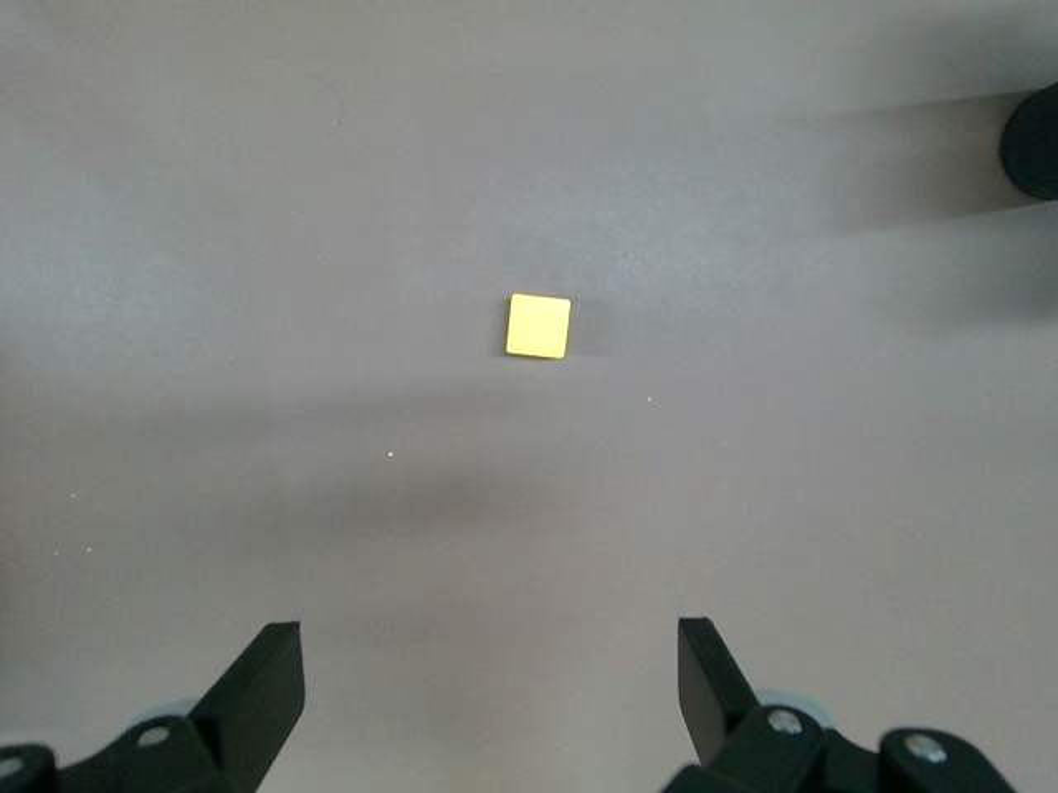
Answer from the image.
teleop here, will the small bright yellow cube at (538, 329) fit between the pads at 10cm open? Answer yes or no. Yes
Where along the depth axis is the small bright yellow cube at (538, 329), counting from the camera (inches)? Roughly 21.4in from the viewpoint.
